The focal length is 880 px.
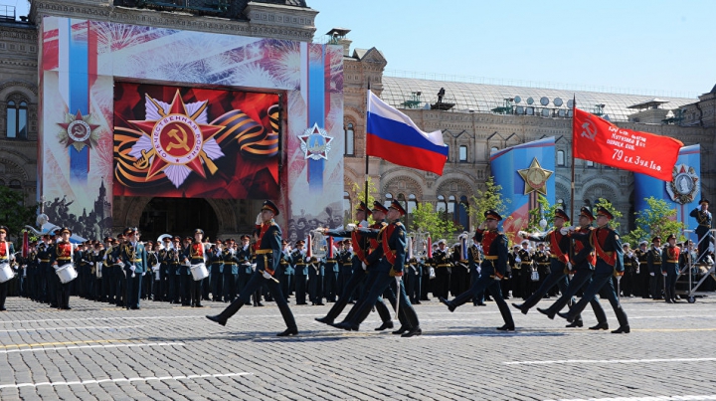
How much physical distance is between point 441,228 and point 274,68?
1401cm

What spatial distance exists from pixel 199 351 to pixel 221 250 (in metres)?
12.5

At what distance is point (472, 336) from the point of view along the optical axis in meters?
13.0

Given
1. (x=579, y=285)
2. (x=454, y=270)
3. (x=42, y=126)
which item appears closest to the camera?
(x=579, y=285)

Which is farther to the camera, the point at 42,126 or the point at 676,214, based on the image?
the point at 676,214

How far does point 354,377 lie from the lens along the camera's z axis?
900 cm

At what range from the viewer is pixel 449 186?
51875 millimetres

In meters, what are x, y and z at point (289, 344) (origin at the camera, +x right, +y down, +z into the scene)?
(-0.90, 1.91, 11.71)

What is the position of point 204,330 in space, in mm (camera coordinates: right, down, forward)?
(-2350, 1993, 13508)

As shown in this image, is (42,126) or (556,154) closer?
(42,126)

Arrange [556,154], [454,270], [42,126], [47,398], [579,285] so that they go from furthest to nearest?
[556,154] → [42,126] → [454,270] → [579,285] → [47,398]

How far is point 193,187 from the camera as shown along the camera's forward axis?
125 feet

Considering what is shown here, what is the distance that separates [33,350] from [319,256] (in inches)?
668

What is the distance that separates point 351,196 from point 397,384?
127 feet

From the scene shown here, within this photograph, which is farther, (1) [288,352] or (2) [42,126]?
(2) [42,126]

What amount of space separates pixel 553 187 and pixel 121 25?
26444 millimetres

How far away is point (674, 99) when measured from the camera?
6788 centimetres

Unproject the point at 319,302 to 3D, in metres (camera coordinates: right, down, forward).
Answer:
(-0.98, 2.61, 22.55)

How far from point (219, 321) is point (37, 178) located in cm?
2840

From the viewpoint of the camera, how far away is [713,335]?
1395cm

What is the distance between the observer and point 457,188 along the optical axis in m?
52.0

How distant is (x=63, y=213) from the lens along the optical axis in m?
34.9

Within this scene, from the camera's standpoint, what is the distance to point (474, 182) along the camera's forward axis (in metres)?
52.2
